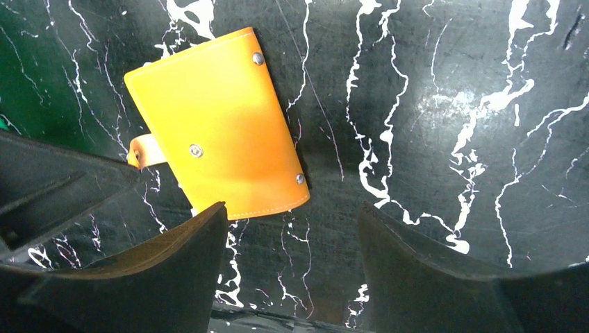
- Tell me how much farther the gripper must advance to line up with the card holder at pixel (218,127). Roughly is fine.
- 0.05 m
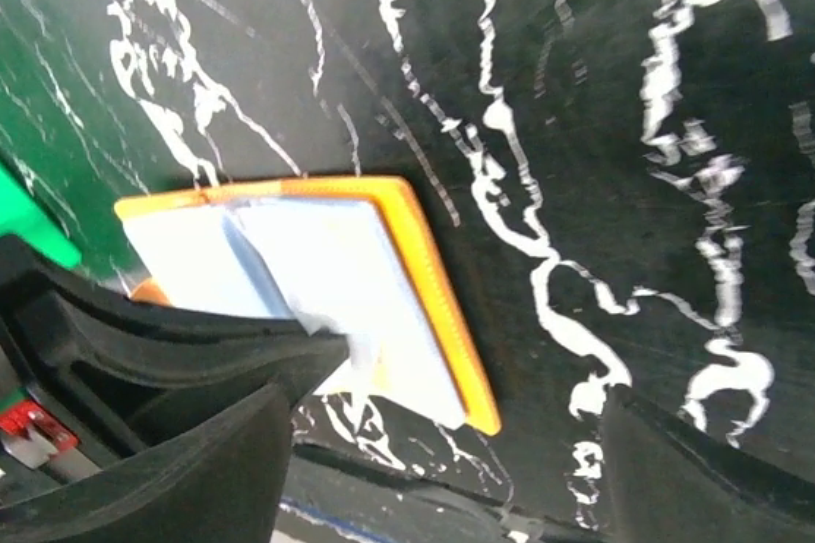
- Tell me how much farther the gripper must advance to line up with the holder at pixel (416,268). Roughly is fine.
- 0.06 m
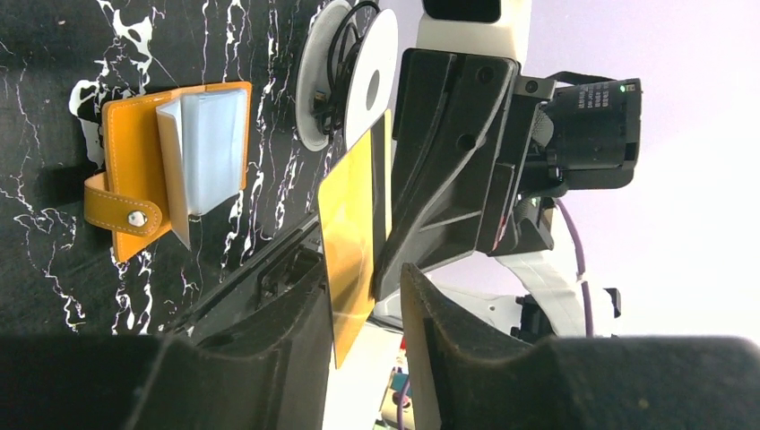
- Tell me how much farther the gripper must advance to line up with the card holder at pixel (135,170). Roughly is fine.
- 0.09 m
